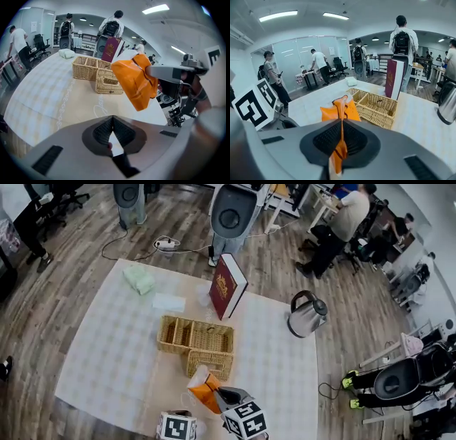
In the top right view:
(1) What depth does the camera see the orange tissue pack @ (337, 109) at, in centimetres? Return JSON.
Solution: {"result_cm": 11.6}
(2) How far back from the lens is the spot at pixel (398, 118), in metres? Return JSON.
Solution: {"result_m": 0.276}
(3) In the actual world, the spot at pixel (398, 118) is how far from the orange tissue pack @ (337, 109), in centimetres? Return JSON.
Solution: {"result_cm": 36.3}
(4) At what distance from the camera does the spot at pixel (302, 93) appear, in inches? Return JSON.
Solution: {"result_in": 95.0}
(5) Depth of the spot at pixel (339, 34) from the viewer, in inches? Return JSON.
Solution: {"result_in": 128.7}
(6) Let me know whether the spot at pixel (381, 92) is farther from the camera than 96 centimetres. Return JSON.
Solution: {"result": false}
